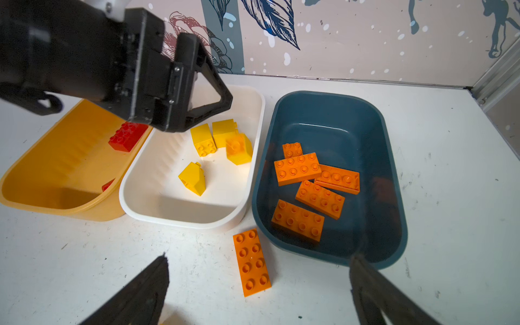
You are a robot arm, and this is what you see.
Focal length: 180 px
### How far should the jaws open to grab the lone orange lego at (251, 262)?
Approximately 31 millimeters

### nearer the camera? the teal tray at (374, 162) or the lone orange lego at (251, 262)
The lone orange lego

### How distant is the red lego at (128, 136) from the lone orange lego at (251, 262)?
Approximately 297 millimeters

